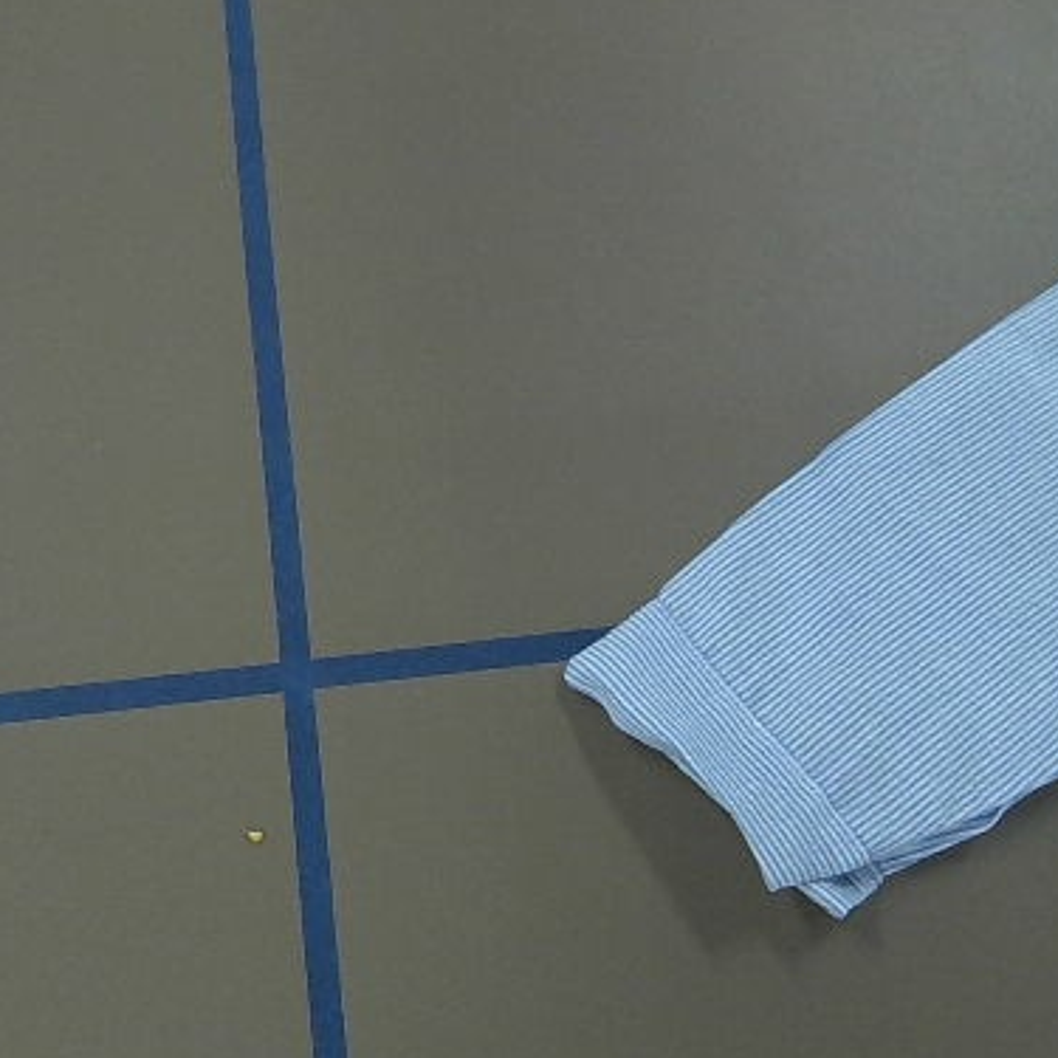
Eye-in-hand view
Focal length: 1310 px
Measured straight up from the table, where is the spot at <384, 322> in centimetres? 0.0 cm
